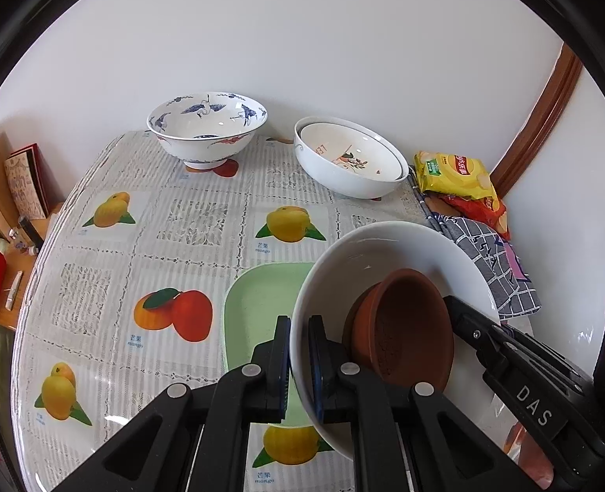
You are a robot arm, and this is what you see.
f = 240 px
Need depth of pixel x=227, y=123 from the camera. 369 mm
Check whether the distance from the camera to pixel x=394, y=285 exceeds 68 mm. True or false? True
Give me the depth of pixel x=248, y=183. 338 mm
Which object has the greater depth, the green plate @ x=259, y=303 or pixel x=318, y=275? The green plate @ x=259, y=303
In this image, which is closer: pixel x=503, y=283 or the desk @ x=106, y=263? The desk @ x=106, y=263
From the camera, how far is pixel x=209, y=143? 263 mm
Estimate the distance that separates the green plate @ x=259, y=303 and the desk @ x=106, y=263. 187 mm
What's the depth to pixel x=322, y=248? 298 mm
